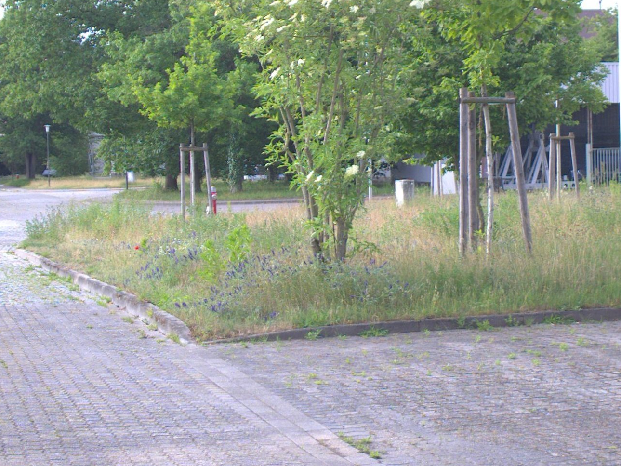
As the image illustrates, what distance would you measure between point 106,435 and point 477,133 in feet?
27.1

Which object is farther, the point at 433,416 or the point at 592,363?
the point at 592,363

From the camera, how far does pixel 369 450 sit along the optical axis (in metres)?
9.80

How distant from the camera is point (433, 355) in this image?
13729 mm

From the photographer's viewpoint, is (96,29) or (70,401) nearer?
(70,401)

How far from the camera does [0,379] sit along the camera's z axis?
508 inches

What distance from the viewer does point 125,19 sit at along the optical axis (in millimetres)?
79570

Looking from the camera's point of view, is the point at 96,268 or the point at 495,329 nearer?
the point at 495,329

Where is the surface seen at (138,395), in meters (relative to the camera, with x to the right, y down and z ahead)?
(-1.25, 1.17, 11.95)

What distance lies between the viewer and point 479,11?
53.3 feet

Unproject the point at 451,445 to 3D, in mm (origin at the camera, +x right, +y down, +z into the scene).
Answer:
(835, 1252, 9810)

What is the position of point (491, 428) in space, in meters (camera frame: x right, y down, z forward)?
(1.12, 1.20, 10.28)

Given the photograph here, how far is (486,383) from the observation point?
12027 millimetres

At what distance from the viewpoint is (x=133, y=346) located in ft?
49.1

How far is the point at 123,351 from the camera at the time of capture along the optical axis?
14.5m

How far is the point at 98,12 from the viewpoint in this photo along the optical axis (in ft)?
256

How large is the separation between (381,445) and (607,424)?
4.94 feet

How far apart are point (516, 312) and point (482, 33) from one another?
389cm

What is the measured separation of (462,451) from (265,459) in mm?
1139

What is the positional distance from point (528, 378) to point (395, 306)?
3.40 metres

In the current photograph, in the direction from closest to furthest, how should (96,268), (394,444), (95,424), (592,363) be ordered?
1. (394,444)
2. (95,424)
3. (592,363)
4. (96,268)

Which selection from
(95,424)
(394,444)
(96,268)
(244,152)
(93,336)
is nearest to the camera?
(394,444)

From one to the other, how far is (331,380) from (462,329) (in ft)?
9.59
